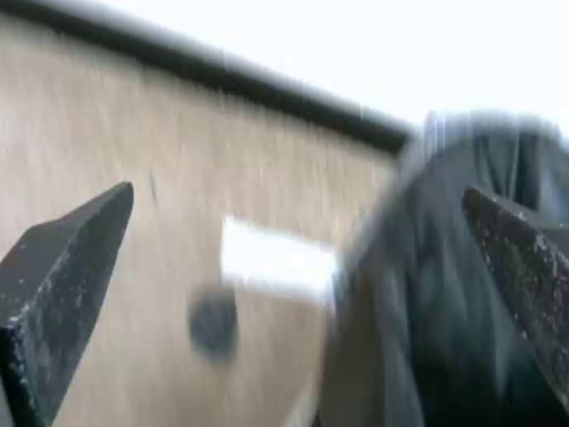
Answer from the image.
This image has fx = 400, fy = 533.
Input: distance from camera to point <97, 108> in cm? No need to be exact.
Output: Close to 47cm.
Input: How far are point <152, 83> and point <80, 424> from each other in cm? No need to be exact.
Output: Around 32cm.
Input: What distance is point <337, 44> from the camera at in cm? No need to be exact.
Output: I'd estimate 53cm.
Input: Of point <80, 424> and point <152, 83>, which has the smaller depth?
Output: Point <80, 424> is nearer the lens.
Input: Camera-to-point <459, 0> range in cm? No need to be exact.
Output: Roughly 50cm from the viewpoint.
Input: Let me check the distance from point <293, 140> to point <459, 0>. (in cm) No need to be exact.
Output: 25cm or so.
